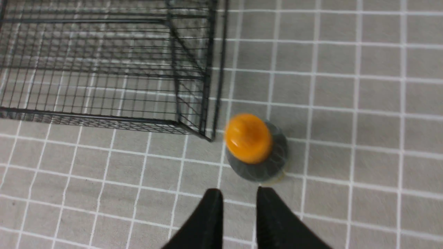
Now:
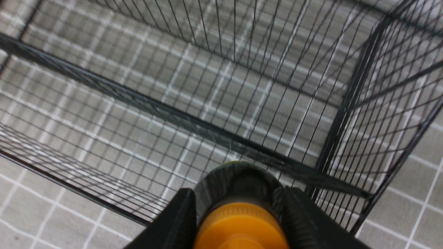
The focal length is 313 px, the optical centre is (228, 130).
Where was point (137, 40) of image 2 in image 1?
[72, 34]
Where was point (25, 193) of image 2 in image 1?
[15, 169]
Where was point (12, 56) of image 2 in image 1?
out of view
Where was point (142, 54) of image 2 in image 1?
[77, 42]
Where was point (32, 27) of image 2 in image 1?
out of view
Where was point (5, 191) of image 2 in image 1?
[1, 172]
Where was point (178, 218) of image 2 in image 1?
on the gripper
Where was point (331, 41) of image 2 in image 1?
out of view
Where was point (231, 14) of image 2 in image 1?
out of view
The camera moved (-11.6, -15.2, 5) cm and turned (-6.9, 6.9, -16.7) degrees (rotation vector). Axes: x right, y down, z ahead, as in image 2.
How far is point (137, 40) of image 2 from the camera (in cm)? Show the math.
Same point in image 1: (72, 34)
Lens distortion: small
With the camera's turn undone = (72, 34) rotated by (6.9, -6.9, 16.7) degrees = (57, -70)
Parallax in y = -70 − 40 = -110 px
Pixels from centre = -70 − 130 = -200 px
Depth = (focal length × move down − pixels from centre × move ahead) ÷ parallax = (313 × (-15.2) − (-200) × 5) ÷ (-110) = (-4757.6 − (-1000)) ÷ (-110) = -3757.6 ÷ (-110) = 34.2 cm
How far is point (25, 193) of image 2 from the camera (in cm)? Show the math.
Same point in image 1: (15, 169)
Lens distortion: small
With the camera's turn undone = (15, 169) rotated by (6.9, -6.9, 16.7) degrees = (-43, 59)
Parallax in y = 59 − 193 = -134 px
Pixels from centre = 59 − 130 = -71 px
Depth = (focal length × move down − pixels from centre × move ahead) ÷ parallax = (313 × (-15.2) − (-71) × 5) ÷ (-134) = (-4757.6 − (-355)) ÷ (-134) = -4402.6 ÷ (-134) = 32.9 cm
